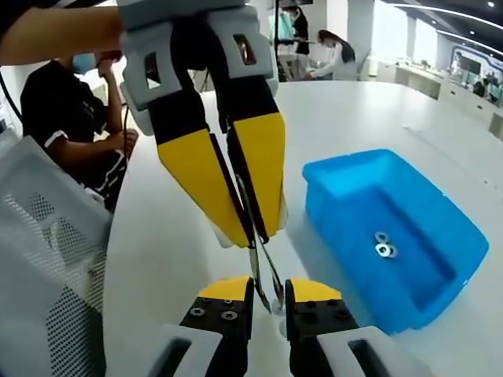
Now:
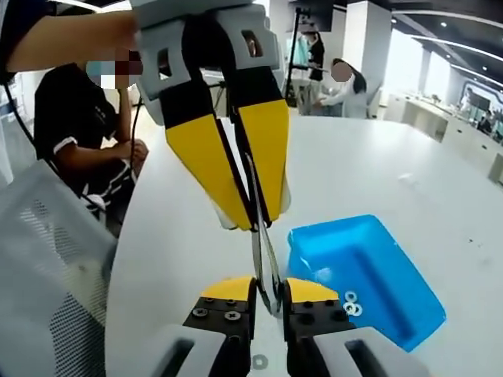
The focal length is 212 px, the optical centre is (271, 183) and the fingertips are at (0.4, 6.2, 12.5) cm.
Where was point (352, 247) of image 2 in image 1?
[374, 187]
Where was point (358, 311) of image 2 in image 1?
[393, 252]
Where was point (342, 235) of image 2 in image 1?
[362, 171]
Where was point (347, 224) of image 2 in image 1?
[366, 158]
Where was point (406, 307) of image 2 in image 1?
[442, 245]
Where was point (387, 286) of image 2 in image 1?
[418, 224]
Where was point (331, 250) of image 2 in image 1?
[353, 189]
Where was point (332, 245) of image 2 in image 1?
[353, 183]
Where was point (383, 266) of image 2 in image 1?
[410, 202]
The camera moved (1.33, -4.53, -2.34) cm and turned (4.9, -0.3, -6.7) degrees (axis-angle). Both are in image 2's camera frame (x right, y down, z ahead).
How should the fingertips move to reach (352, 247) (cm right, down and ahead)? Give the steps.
Same point in image 1: (374, 187)
Lens distortion: too large to triangulate
Depth by eye ≈ 25.8 cm
Right of the camera ≈ 10.8 cm
Down from the camera ≈ 8.6 cm
Offset = (right, down, depth) − fingertips = (10.8, 8.6, 25.8) − (0.4, 6.2, 12.5) = (10.4, 2.4, 13.3) cm
Between the fingers? no
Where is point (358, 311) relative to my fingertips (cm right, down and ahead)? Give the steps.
Same point in image 1: (393, 252)
Lens distortion: noticeable, but triangulation still works here
Corrected for the turn = (393, 252) rotated by (-4.9, 0.3, 6.7) degrees = (389, 287)
Disparity in x = 389 − 358 = 31 px
Pixels from centre = 389 − 271 = 118 px
Depth = (focal length × move right − pixels from centre × move ahead) ÷ disparity = (212 × 1.33 − 118 × (-2.34)) ÷ 31 = (281.96 − (-276.12)) ÷ 31 = 558.08 ÷ 31 = 18.0 cm
Right of the camera ≈ 9.2 cm
Down from the camera ≈ 13.6 cm
Offset = (right, down, depth) − fingertips = (9.2, 13.6, 18.0) − (0.4, 6.2, 12.5) = (8.8, 7.4, 5.5) cm
Between the fingers? no
